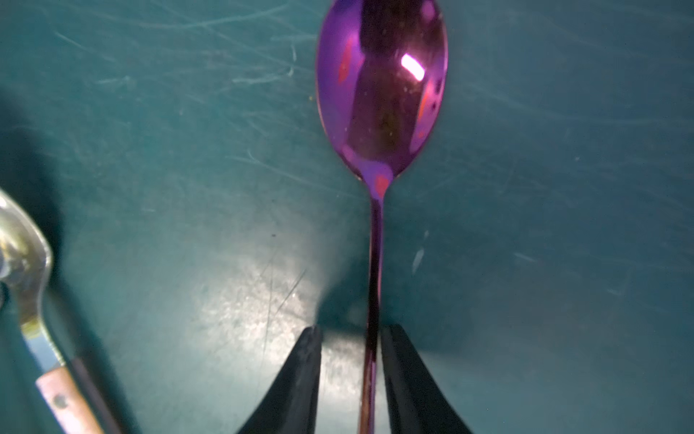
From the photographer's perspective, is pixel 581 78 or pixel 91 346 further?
pixel 91 346

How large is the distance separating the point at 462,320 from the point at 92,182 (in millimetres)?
160

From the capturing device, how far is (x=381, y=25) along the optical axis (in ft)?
0.244

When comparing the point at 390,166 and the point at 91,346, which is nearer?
the point at 390,166

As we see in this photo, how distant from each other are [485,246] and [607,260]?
44 mm

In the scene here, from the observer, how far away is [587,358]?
3.74 inches

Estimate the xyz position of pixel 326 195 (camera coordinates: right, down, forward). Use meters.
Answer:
(-0.007, -0.005, 0.095)

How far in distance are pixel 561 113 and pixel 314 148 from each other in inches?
3.48

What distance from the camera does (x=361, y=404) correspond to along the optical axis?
102 millimetres

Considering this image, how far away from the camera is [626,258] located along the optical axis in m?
0.089

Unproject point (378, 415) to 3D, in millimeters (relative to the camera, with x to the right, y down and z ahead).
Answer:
(14, 82, 103)

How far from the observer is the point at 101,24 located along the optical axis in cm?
9.3

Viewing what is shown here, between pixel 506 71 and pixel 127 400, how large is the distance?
20.4 centimetres

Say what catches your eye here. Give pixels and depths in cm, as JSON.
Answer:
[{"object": "green table", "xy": [150, 150], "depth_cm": 9.7}, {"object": "purple spoon", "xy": [381, 94], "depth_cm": 7.8}]

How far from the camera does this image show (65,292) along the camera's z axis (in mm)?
108

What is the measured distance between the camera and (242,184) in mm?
96

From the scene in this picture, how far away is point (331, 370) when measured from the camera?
0.103 metres
